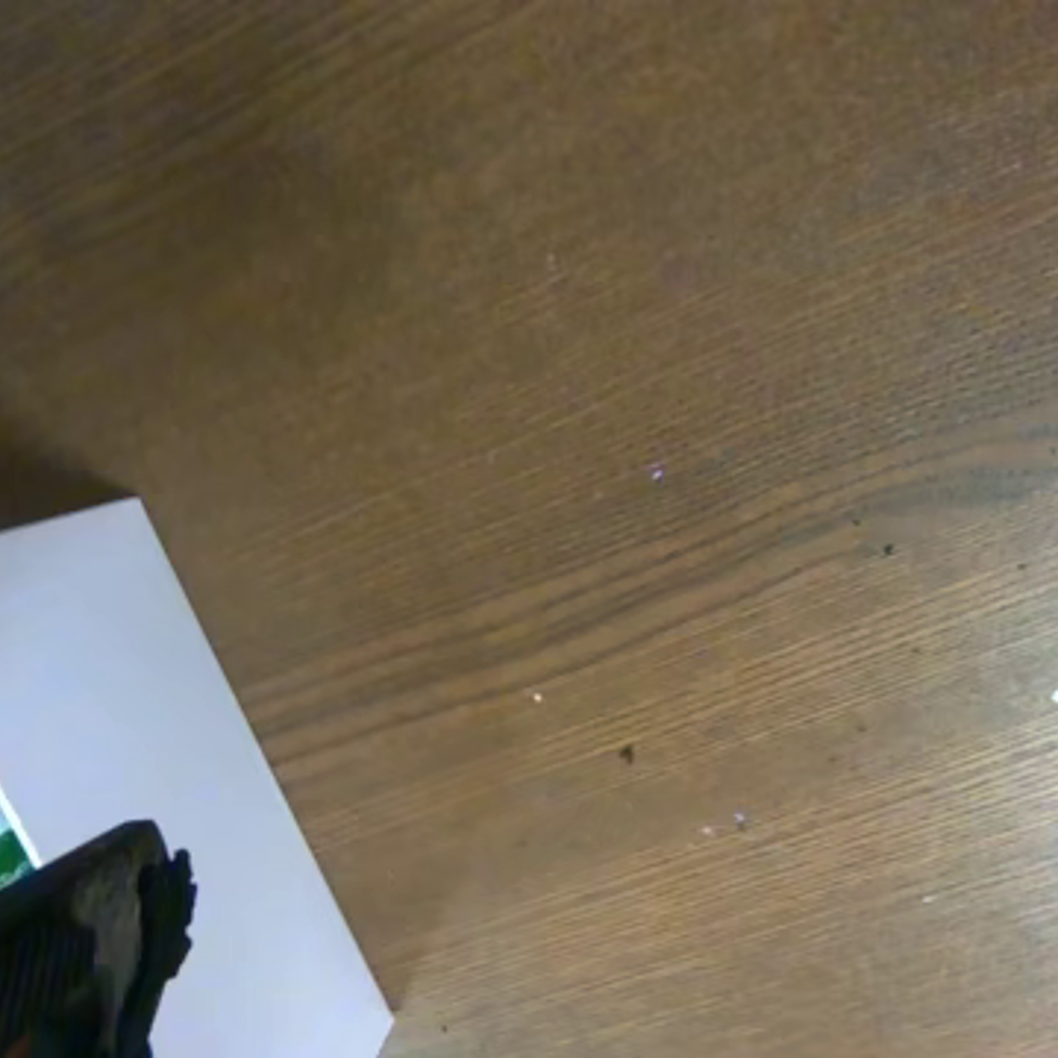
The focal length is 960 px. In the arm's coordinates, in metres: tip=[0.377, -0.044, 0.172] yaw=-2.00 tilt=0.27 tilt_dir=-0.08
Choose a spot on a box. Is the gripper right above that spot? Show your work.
Box: at (42, 606)
Going straight down, the gripper lands at: (696, 538)
Gap right in the picture: about -0.158 m
Gap up in the picture: about -0.010 m
Picture right, in the arm's axes = (cos(yaw), sin(yaw)) = (cos(-2.00), sin(-2.00)) = (-0.416, -0.909)
Picture up, in the arm's axes = (-sin(yaw), cos(yaw)) = (0.909, -0.416)
Move = gap right * picture right + gap up * picture up = -0.158 * (-0.416, -0.909) + (-0.010) * (0.909, -0.416) = (0.057, 0.148) m
Target = tip + move = (0.377, -0.044) + (0.057, 0.148) = (0.434, 0.104) m
Length of the move = sqrt(0.057^2 + 0.148^2) = 0.159 m
Lined up (within 0.02 m)? 0.159 >= 0.02, so no
